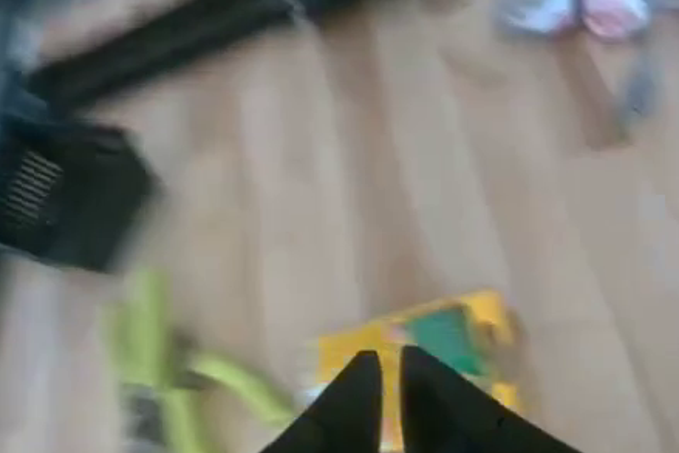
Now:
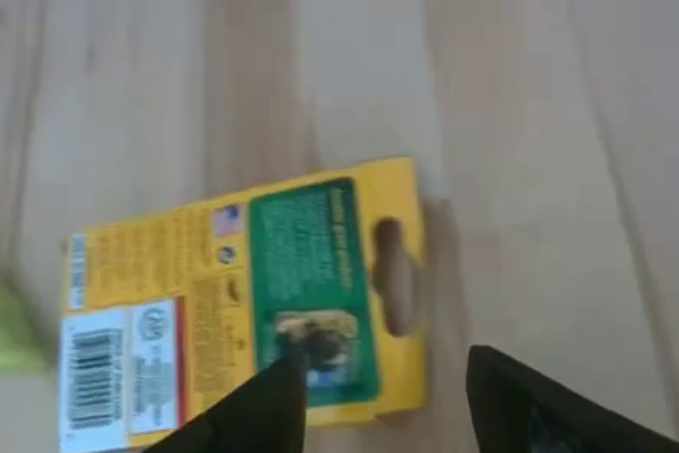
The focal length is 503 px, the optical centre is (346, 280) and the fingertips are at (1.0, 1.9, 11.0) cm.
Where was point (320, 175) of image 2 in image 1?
[449, 304]
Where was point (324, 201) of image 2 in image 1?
[456, 317]
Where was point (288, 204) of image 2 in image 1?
[435, 319]
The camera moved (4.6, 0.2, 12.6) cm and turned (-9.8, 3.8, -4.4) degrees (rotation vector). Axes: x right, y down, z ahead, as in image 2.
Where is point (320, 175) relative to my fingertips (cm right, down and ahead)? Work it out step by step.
Same point in image 1: (449, 304)
Lens distortion: small
Corrected for the turn = (449, 304) rotated by (9.8, -3.8, 4.4) degrees = (416, 224)
Disparity in x = 416 − 320 = 96 px
Pixels from centre = 416 − 346 = 70 px
Depth = (focal length × move right − pixels from centre × move ahead) / disparity = (503 × 4.6 − 70 × 12.6) / 96 = (2313.8 − 882) / 96 = 1431.8 / 96 = 14.9 cm
Right of the camera = (x − centre x) × depth / focal length = (320 − 346) × 14.9 / 503 = -0.8 cm
Down from the camera = (y − centre y) × depth / focal length = (175 − 280) × 14.9 / 503 = -3.1 cm
From the fingertips = (right, down, depth) − fingertips = (-0.8, -3.1, 14.9) − (1.0, 1.9, 11.0) = (-1.8, -5.0, 3.9) cm
Between the fingers? no
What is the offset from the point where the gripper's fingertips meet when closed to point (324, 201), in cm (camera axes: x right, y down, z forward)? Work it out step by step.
Same point in image 1: (456, 317)
Lens distortion: small
Corrected for the turn = (456, 317) rotated by (9.8, -3.8, 4.4) degrees = (422, 238)
Disparity in x = 422 − 324 = 98 px
Pixels from centre = 422 − 346 = 76 px
Depth = (focal length × move right − pixels from centre × move ahead) / disparity = (503 × 4.6 − 76 × 12.6) / 98 = (2313.8 − 957.6) / 98 = 1356.2 / 98 = 13.8 cm
Right of the camera = (x − centre x) × depth / focal length = (324 − 346) × 13.8 / 503 = -0.6 cm
Down from the camera = (y − centre y) × depth / focal length = (201 − 280) × 13.8 / 503 = -2.2 cm
From the fingertips = (right, down, depth) − fingertips = (-0.6, -2.2, 13.8) − (1.0, 1.9, 11.0) = (-1.6, -4.1, 2.8) cm
Between the fingers? no
